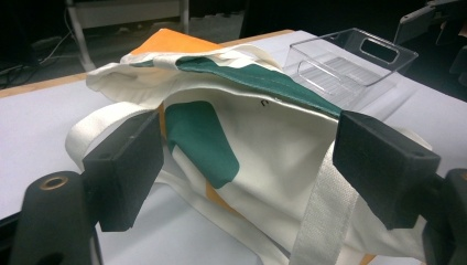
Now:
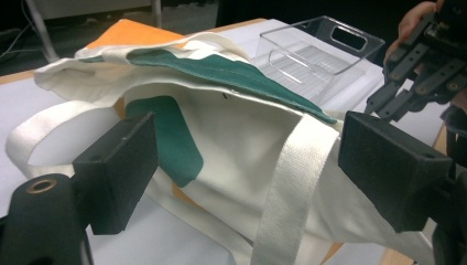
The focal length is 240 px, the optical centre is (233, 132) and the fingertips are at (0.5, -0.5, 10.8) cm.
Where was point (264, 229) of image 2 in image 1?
[305, 232]
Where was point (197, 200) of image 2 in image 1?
[231, 202]
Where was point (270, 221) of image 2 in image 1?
[311, 224]
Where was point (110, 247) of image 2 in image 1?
[140, 246]
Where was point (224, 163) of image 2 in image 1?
[260, 168]
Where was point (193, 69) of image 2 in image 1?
[237, 76]
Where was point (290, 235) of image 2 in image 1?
[331, 239]
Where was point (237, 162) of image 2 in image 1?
[272, 168]
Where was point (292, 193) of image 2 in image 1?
[335, 198]
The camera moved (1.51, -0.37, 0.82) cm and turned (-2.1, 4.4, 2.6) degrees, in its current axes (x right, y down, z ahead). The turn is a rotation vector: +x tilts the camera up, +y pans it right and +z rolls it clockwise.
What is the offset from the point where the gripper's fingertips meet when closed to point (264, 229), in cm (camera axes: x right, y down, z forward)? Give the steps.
Same point in image 1: (305, 232)
Lens distortion: small
Without the rotation = (305, 232) rotated by (2.1, -4.4, -2.6) degrees = (289, 217)
Disparity in x = 289 - 264 = 25 px
Pixels from centre = 289 - 233 = 56 px
Depth = (focal length * move right - pixels from centre * move ahead) / disparity = (240 * 1.51 - 56 * 0.82) / 25 = (362.4 - 45.92) / 25 = 316.48 / 25 = 12.7 cm
Right of the camera = (x - centre x) * depth / focal length = (264 - 233) * 12.7 / 240 = 1.6 cm
Down from the camera = (y - centre y) * depth / focal length = (229 - 132) * 12.7 / 240 = 5.1 cm
From the fingertips = (right, down, depth) - fingertips = (1.6, 5.1, 12.7) - (0.5, -0.5, 10.8) = (1.1, 5.6, 1.9) cm
Between the fingers? no
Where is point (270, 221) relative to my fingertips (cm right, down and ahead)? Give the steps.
Same point in image 1: (311, 224)
Lens distortion: small
Without the rotation = (311, 224) rotated by (2.1, -4.4, -2.6) degrees = (294, 209)
Disparity in x = 294 - 270 = 24 px
Pixels from centre = 294 - 233 = 61 px
Depth = (focal length * move right - pixels from centre * move ahead) / disparity = (240 * 1.51 - 61 * 0.82) / 24 = (362.4 - 50.02) / 24 = 312.38 / 24 = 13.0 cm
Right of the camera = (x - centre x) * depth / focal length = (270 - 233) * 13.0 / 240 = 2.0 cm
Down from the camera = (y - centre y) * depth / focal length = (221 - 132) * 13.0 / 240 = 4.8 cm
From the fingertips = (right, down, depth) - fingertips = (2.0, 4.8, 13.0) - (0.5, -0.5, 10.8) = (1.5, 5.3, 2.2) cm
Between the fingers? no
